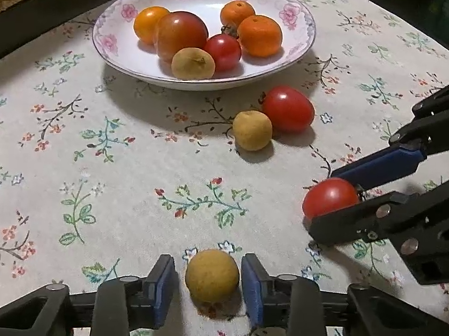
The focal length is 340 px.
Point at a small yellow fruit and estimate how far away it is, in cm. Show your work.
Position in the image: (211, 276)
Endpoints: (201, 250), (222, 302)
Apparent span = √((222 − 201)² + (302 − 250)²) = 56 px
Real span ≈ 2.6 cm
Depth = focal length × real span / apparent span = 340 × 2.6 / 56 = 15.8 cm
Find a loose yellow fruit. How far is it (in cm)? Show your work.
Position in the image: (252, 130)
Endpoints: (231, 131), (272, 131)
Apparent span = 272 − 231 = 41 px
Real span ≈ 2.6 cm
Depth = focal length × real span / apparent span = 340 × 2.6 / 41 = 21.6 cm
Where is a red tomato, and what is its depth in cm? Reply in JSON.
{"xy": [288, 109], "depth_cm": 20.6}
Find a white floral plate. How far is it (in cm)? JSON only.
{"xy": [295, 53], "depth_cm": 23.4}
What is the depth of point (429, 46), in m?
0.30
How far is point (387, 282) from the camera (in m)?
0.16
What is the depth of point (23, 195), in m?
0.19
